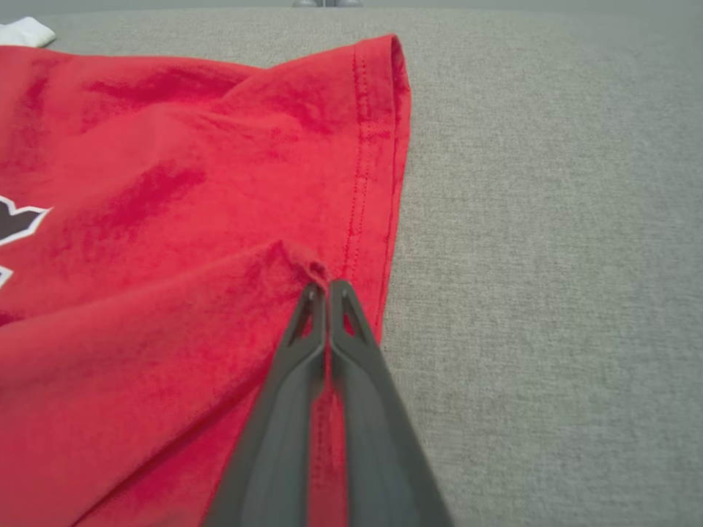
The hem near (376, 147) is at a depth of 18 cm.
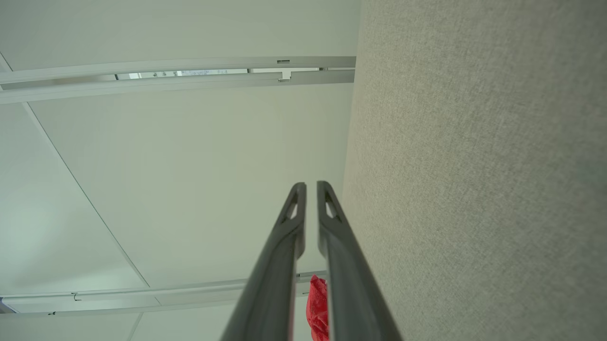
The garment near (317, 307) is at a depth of 56 cm.
